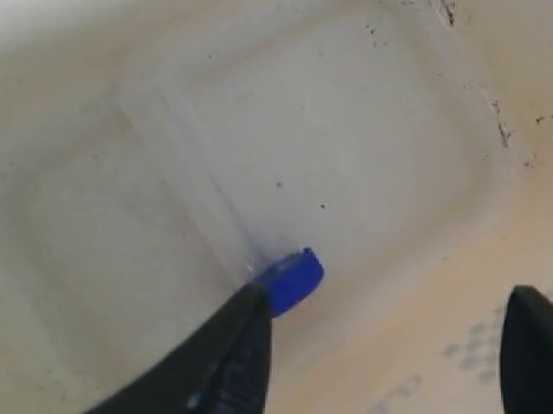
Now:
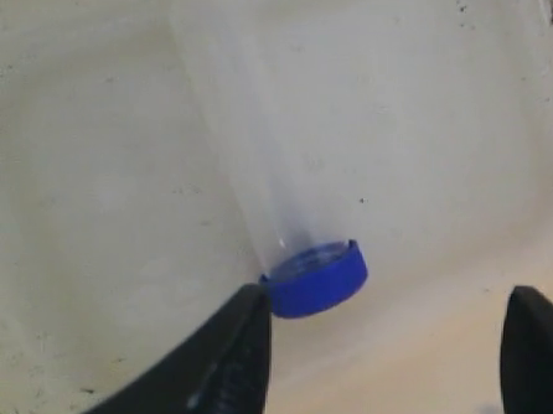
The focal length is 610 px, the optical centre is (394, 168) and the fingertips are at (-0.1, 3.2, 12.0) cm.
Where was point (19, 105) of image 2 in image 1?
[25, 194]
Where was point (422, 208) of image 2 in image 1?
[374, 203]
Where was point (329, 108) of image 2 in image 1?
[277, 139]
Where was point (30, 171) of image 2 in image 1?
[45, 243]
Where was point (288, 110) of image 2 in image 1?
[242, 149]
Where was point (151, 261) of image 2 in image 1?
[156, 298]
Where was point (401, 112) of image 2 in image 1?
[339, 127]
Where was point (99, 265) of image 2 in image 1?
[116, 309]
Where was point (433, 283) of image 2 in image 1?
[397, 263]
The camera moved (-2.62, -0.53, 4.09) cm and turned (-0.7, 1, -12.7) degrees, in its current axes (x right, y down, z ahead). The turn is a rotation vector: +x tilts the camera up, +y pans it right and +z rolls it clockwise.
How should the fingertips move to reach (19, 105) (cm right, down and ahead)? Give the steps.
Same point in image 1: (25, 194)
Lens distortion: small
Without the rotation = (25, 194) rotated by (0.7, -1, 12.7) degrees = (14, 103)
Shift in x = 14 − 19 = -5 px, too small to triangulate
Depth by eye ≈ 18.1 cm
Right of the camera = (x − centre x) × depth ÷ focal length = (19 − 394) × 18.1 ÷ 610 = -11.1 cm
Down from the camera = (y − centre y) × depth ÷ focal length = (105 − 168) × 18.1 ÷ 610 = -1.9 cm
Offset = (right, down, depth) − fingertips = (-11.1, -1.9, 18.1) − (-0.1, 3.2, 12.0) = (-11.0, -5.1, 6.1) cm
Would closing now pinch that exact spot? no
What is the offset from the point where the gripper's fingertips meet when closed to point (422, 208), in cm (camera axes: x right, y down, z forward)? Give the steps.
Same point in image 1: (374, 203)
Lens distortion: small
Without the rotation = (374, 203) rotated by (0.7, -1, 12.7) degrees = (357, 189)
Shift in x = 357 − 422 = -65 px
Pixels from centre = 357 − 394 = -37 px
Depth = (focal length × move right − pixels from centre × move ahead) ÷ shift = (610 × (-2.62) − (-37) × 4.09) ÷ (-65) = (-1598.2 − (-151.33)) ÷ (-65) = -1446.87 ÷ (-65) = 22.3 cm
Right of the camera = (x − centre x) × depth ÷ focal length = (422 − 394) × 22.3 ÷ 610 = 1.0 cm
Down from the camera = (y − centre y) × depth ÷ focal length = (208 − 168) × 22.3 ÷ 610 = 1.5 cm
Offset = (right, down, depth) − fingertips = (1.0, 1.5, 22.3) − (-0.1, 3.2, 12.0) = (1.1, -1.7, 10.3) cm
Would closing now pinch that exact spot? no
